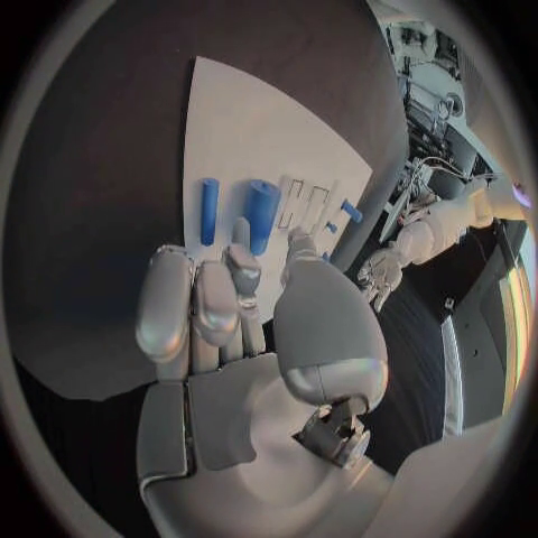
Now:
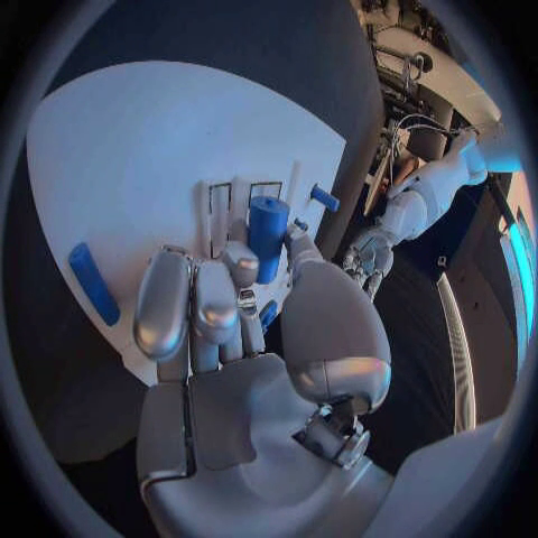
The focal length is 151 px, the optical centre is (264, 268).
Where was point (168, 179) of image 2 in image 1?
[268, 164]
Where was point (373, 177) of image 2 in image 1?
[393, 207]
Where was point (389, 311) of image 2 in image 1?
[392, 337]
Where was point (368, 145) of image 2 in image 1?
[391, 174]
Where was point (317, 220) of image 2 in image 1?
[342, 227]
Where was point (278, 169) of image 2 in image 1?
[325, 181]
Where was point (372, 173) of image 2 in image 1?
[392, 202]
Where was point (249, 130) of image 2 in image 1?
[315, 150]
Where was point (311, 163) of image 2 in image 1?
[345, 181]
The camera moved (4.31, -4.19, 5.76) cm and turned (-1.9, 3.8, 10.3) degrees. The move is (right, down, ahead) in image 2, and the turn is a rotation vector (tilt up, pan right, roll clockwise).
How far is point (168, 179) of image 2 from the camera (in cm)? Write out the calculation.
In image 1: (268, 164)
Lens distortion: too large to triangulate
Depth by eye: about 8.2 cm
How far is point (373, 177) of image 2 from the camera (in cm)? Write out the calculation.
In image 1: (393, 207)
Lens distortion: too large to triangulate
Depth by eye: about 114.3 cm
